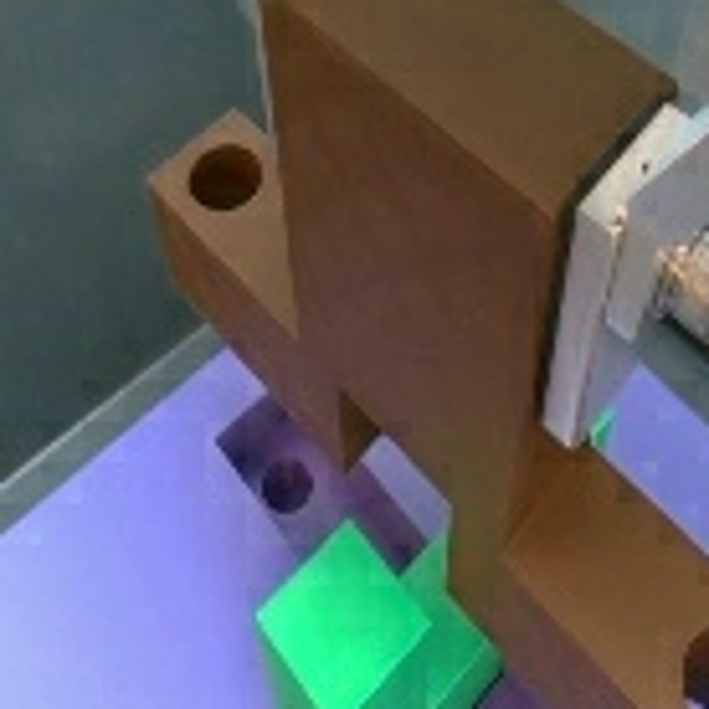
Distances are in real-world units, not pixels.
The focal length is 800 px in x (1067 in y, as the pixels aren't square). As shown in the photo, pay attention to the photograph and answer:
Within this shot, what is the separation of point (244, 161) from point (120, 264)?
14.6cm

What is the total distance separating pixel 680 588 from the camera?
0.15 meters

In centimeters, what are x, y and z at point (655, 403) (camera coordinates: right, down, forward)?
(10.8, 1.3, 28.2)

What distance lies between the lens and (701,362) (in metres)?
0.36

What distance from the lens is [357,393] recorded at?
6.77 inches

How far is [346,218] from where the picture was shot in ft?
0.46

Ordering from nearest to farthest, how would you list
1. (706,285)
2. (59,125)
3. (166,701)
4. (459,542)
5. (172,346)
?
1. (706,285)
2. (459,542)
3. (166,701)
4. (59,125)
5. (172,346)

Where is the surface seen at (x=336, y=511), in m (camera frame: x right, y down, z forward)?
(-0.006, 0.043, 0.288)

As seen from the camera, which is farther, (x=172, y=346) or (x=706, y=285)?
(x=172, y=346)

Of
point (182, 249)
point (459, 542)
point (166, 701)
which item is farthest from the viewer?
point (166, 701)

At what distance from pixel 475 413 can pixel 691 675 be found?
0.07 meters

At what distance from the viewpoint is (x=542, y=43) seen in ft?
0.39

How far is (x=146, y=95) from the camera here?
33.3 centimetres

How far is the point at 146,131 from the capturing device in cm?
33.7

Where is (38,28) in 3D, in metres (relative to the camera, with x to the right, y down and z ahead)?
(-0.114, -0.088, 0.300)

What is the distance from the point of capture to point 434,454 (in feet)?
0.51

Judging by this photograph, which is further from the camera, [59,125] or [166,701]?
[59,125]

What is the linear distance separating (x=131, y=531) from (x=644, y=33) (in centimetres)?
28.1

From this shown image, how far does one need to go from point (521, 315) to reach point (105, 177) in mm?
255

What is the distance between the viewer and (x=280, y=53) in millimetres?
133

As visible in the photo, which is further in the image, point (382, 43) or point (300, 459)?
point (300, 459)

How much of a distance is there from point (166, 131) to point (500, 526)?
23.9cm

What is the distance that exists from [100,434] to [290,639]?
0.630 feet
